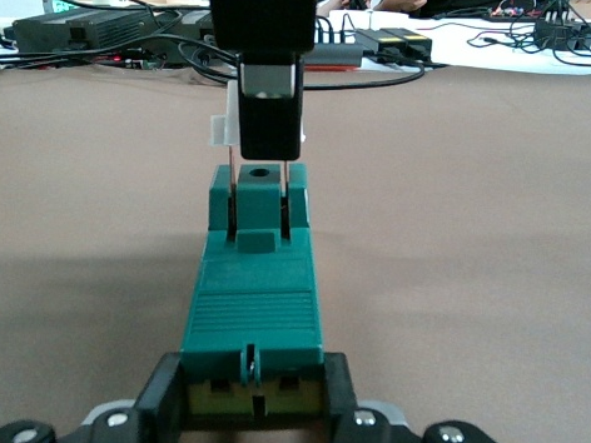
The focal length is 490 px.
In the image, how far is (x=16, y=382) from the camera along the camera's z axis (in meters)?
0.169

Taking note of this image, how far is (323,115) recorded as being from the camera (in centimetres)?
44.7

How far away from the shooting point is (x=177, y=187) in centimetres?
31.2

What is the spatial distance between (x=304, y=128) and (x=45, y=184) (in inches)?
8.09

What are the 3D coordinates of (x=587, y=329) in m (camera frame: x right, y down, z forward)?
(0.115, 0.043, 0.191)

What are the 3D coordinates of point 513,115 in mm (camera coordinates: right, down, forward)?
(200, -97, 443)

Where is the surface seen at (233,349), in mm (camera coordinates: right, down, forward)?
(-18, 38, 143)

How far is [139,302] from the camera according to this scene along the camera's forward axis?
0.208 meters

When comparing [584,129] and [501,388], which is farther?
[584,129]

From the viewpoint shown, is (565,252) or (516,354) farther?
(565,252)

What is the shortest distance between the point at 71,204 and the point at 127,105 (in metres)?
0.217

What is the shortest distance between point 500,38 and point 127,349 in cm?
87.6

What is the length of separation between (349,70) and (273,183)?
1.568 ft

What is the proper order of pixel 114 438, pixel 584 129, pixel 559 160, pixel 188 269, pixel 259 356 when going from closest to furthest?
pixel 114 438 < pixel 259 356 < pixel 188 269 < pixel 559 160 < pixel 584 129

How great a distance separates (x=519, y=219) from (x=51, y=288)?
9.54 inches

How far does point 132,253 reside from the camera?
9.54 inches

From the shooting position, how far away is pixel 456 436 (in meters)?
0.108

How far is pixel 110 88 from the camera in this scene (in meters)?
0.539

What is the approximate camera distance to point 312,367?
144 mm

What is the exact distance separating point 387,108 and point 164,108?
8.47 inches

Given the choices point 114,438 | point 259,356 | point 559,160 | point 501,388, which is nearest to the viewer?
point 114,438

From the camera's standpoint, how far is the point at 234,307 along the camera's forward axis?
6.25 inches

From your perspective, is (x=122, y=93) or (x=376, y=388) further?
(x=122, y=93)
